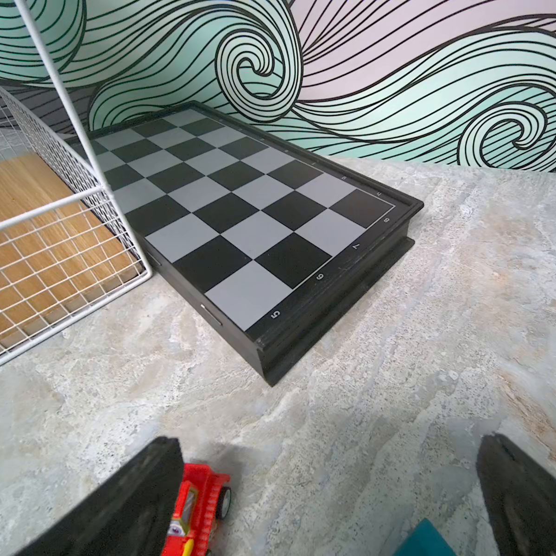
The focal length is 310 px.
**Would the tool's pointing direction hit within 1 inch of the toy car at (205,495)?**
No

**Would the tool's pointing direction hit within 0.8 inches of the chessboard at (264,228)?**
No

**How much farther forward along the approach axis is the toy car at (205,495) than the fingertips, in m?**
Approx. 0.026 meters

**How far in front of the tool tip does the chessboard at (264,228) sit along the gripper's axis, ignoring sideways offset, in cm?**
Approx. 18.2 centimeters

